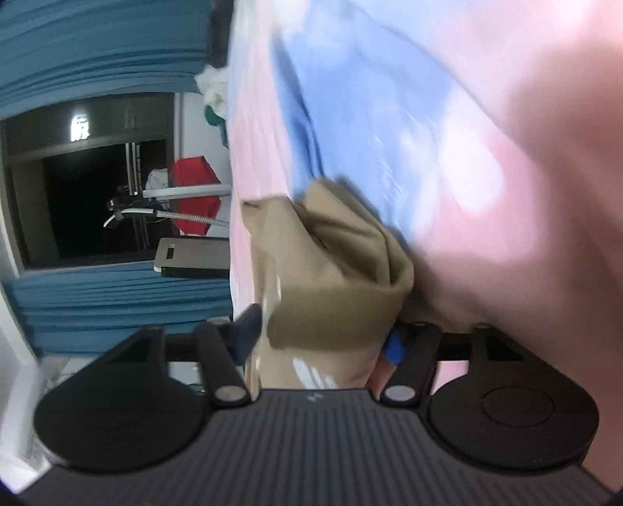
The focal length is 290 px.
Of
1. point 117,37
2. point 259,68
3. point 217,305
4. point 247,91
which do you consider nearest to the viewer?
point 259,68

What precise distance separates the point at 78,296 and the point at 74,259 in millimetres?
320

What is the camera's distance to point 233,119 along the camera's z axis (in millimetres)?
499

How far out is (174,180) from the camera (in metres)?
1.321

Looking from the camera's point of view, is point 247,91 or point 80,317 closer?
point 247,91

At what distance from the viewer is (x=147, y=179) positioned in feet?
6.040

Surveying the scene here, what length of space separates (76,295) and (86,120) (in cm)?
129.6

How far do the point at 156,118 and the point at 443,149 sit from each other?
201.0cm

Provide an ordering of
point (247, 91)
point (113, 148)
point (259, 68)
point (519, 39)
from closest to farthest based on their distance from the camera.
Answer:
point (519, 39) < point (259, 68) < point (247, 91) < point (113, 148)

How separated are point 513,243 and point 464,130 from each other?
0.133 feet

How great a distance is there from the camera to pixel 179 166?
4.363ft

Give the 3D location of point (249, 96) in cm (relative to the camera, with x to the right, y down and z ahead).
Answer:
(-9.9, -22.1, 38.3)

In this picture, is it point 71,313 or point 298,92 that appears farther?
point 71,313

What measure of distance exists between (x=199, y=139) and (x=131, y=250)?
1118mm

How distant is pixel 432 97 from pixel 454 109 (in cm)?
1.3

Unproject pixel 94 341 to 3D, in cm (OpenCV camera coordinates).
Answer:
(-184.7, 79.9, 179.4)

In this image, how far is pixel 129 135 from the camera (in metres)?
1.537

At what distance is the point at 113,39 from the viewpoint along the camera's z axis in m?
1.000

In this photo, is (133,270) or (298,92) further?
(133,270)

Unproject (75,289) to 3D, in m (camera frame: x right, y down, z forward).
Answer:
(-1.844, 0.332, 1.628)

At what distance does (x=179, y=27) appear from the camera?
45.15 inches

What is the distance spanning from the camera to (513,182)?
7.1 cm

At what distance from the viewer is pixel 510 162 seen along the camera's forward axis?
0.230 ft
